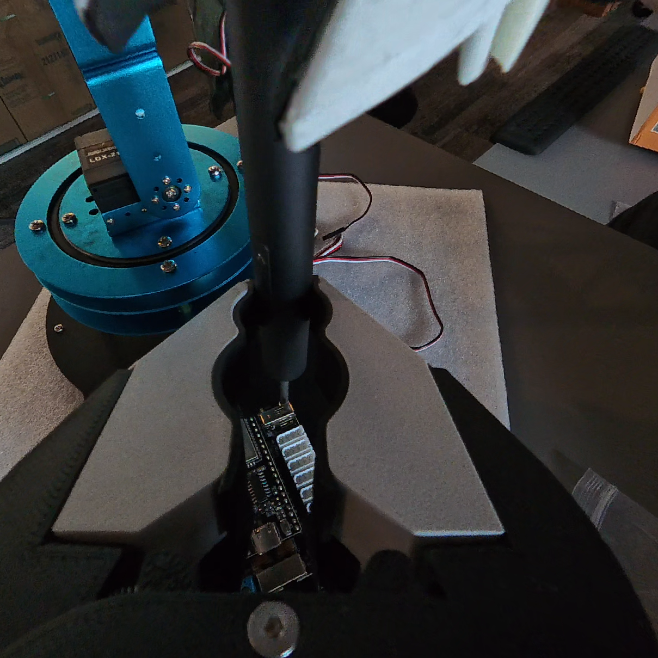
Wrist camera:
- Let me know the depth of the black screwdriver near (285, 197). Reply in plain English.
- Looking through the camera, the black screwdriver near (285, 197) is about 9.0 cm away.
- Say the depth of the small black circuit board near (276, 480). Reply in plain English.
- The camera sees the small black circuit board near (276, 480) at a depth of 17.2 cm.
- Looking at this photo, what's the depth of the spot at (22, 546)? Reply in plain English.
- The depth at the spot at (22, 546) is 5.9 cm.
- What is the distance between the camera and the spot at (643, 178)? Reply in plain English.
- The range from the camera to the spot at (643, 178) is 85.9 cm.
